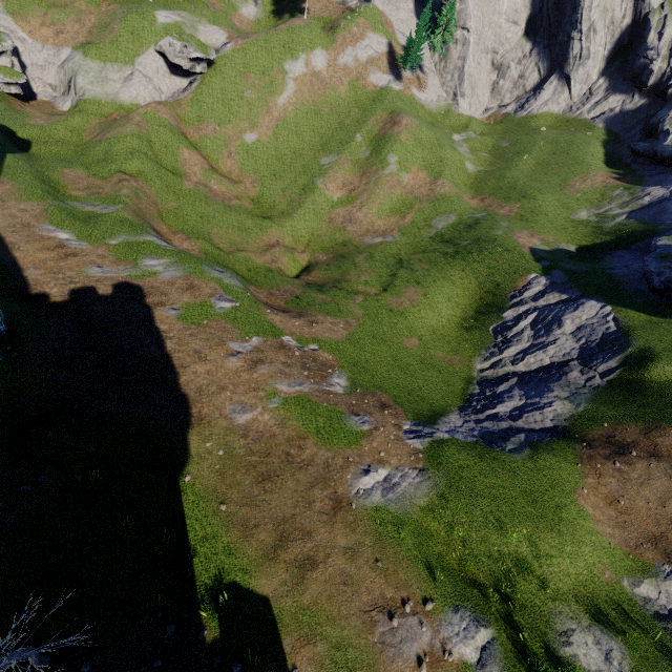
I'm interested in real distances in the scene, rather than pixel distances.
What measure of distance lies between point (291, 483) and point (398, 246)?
33.3 meters

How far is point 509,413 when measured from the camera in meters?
24.7

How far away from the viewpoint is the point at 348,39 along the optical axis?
177 ft

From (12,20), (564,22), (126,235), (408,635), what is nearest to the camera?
(408,635)

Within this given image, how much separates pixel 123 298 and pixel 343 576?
2143 centimetres

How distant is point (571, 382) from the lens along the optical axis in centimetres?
2572

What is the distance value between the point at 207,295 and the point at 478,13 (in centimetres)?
6722

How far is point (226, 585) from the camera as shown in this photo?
42.2ft

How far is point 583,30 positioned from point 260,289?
2583 inches

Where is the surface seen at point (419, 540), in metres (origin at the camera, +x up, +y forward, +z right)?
(-9.49, 15.62, 3.88)

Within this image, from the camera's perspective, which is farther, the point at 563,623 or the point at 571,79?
the point at 571,79

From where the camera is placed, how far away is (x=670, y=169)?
44469 mm

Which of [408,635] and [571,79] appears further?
[571,79]

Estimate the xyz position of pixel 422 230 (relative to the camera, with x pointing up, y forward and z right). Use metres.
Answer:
(13.79, 43.91, 11.32)

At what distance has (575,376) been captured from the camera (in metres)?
26.1

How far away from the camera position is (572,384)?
25.5 metres

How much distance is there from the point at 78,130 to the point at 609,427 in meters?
60.0

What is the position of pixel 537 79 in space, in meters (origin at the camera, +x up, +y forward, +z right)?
(44.86, 58.72, 35.14)

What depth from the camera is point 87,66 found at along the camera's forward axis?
140 feet

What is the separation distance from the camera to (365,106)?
5316cm

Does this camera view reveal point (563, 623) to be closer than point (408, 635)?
No

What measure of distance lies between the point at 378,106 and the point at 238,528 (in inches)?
2344

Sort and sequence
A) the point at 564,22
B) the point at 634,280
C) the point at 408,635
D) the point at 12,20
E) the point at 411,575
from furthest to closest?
1. the point at 564,22
2. the point at 12,20
3. the point at 634,280
4. the point at 411,575
5. the point at 408,635
